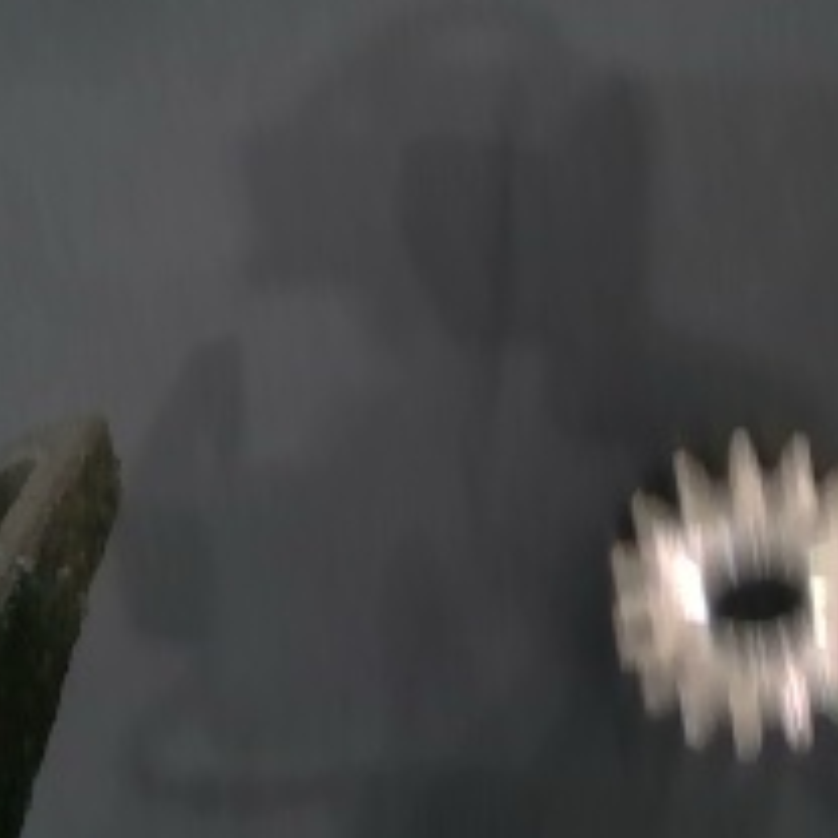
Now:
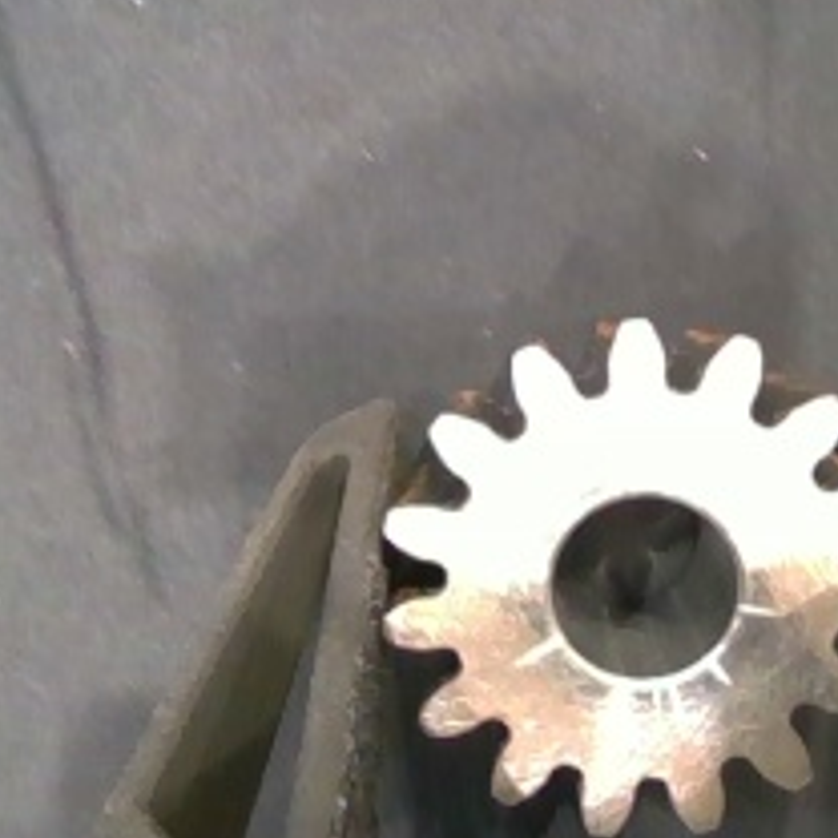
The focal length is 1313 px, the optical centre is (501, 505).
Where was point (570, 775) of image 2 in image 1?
[675, 704]
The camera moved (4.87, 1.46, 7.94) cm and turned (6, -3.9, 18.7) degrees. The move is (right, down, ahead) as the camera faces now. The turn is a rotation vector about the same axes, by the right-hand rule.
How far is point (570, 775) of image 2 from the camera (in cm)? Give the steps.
In image 1: (675, 704)
Lens distortion: small
Corrected for the turn = (675, 704) rotated by (-6, 3.9, -18.7) degrees = (849, 765)
Shift in x = 849 - 570 = 279 px
Pixels from centre = 849 - 501 = 348 px
Depth = (focal length * move right - pixels from centre * move ahead) / shift = (1313 * 4.87 - 348 * 7.94) / 279 = (6394.31 - 2763.12) / 279 = 3631.19 / 279 = 13.0 cm
